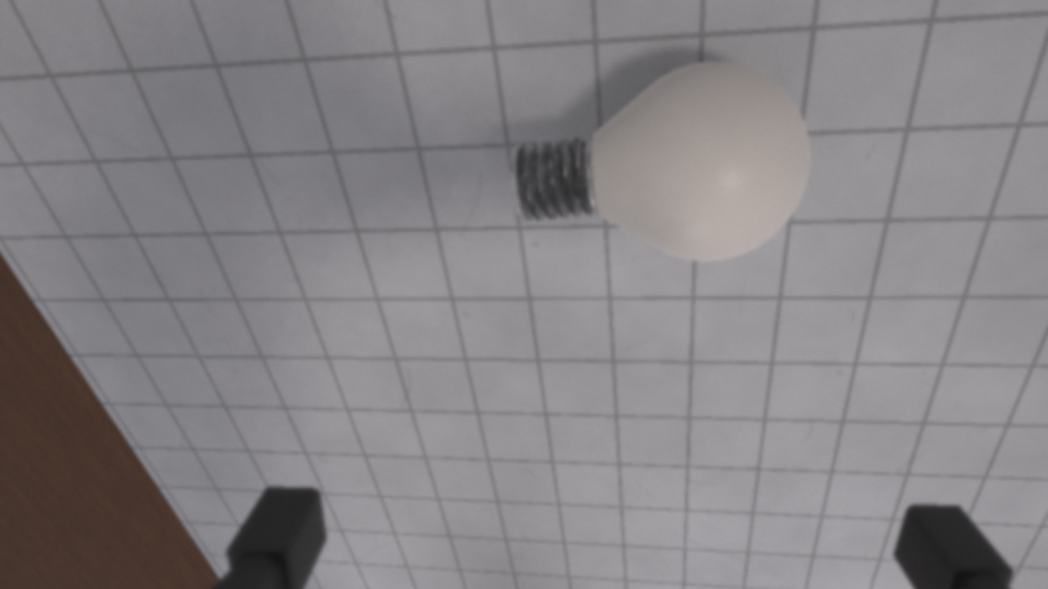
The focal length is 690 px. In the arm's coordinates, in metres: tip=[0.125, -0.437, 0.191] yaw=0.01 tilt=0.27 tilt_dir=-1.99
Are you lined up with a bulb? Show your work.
Bulb: pixel (680, 164)
Where the gripper would land: (637, 197)
Offset right in the picture ≈ 0.010 m
Offset up in the picture ≈ 0.013 m
Picture right, in the arm's axes = (cos(yaw), sin(yaw)) = (cos(0.01), sin(0.01)) = (1.000, 0.010)
Picture up, in the arm's axes = (-sin(yaw), cos(yaw)) = (-0.010, 1.000)
Move = offset right × picture right + offset up × picture up = 0.010 × (1.000, 0.010) + 0.013 × (-0.010, 1.000) = (0.010, 0.013) m
New position = tip + move = (0.125, -0.437) + (0.010, 0.013) = (0.135, -0.424) m
Length of the move = √(0.010² + 0.013²) = 0.016 m
Lined up (within 0.02 m)? 0.016 < 0.02, so yes
